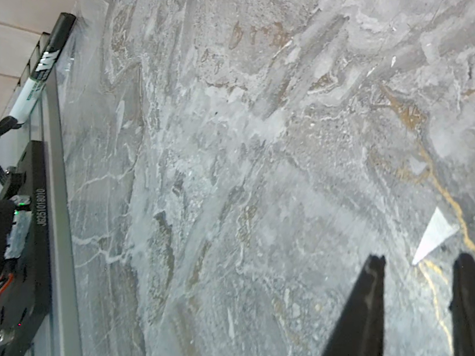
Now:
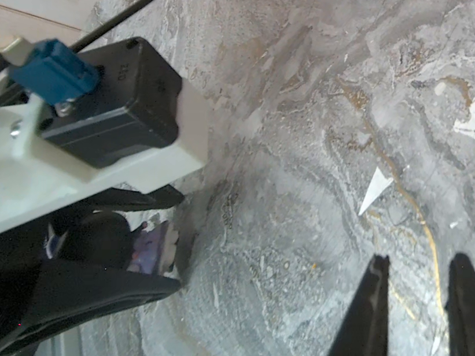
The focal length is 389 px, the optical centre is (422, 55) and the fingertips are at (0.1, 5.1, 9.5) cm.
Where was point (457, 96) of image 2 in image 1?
out of view
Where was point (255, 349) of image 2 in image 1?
out of view
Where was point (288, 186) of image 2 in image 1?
[319, 209]
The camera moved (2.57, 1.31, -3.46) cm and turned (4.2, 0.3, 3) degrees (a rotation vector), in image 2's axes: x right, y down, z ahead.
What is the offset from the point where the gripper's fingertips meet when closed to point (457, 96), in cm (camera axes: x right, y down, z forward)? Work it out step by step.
Same point in image 1: out of view, so can't triangulate
Depth ≈ 14.7 cm
Right of the camera ≈ 1.3 cm
Down from the camera ≈ 1.4 cm
From the fingertips = (right, down, depth) - fingertips = (1.3, 1.4, 14.7) - (0.1, 5.1, 9.5) = (1.2, -3.7, 5.2) cm
Is that point where the fingertips would close? no
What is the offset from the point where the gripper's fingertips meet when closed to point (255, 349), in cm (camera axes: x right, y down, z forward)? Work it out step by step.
Same point in image 1: out of view, so can't triangulate
Depth ≈ 17.0 cm
Right of the camera ≈ -7.3 cm
Down from the camera ≈ 12.0 cm
From the fingertips = (right, down, depth) - fingertips = (-7.3, 12.0, 17.0) - (0.1, 5.1, 9.5) = (-7.4, 6.9, 7.5) cm
Is that point where the fingertips would close? no
